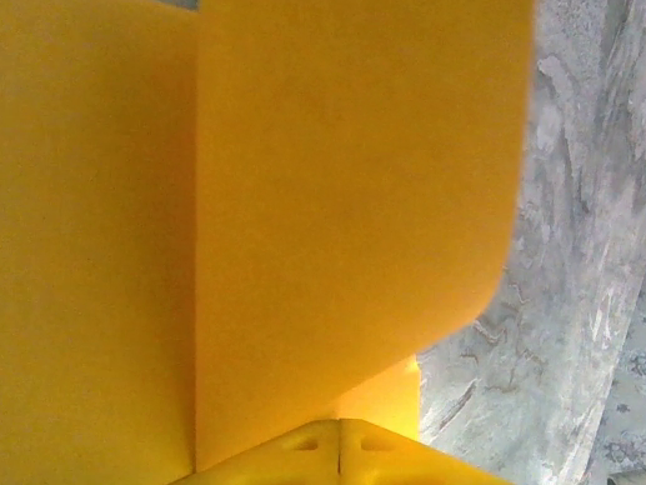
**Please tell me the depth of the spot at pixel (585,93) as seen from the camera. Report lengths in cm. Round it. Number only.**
18

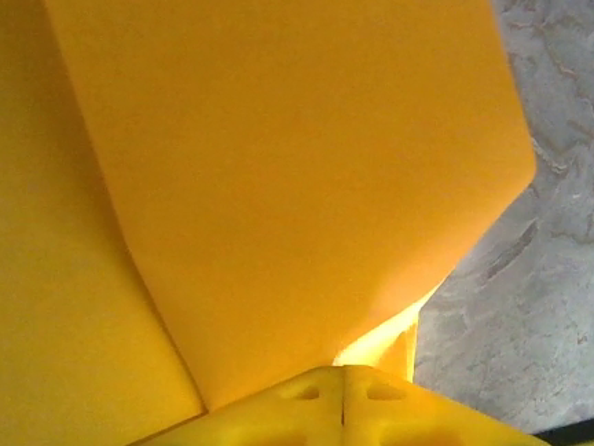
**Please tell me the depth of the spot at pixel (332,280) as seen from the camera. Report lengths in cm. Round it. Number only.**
8

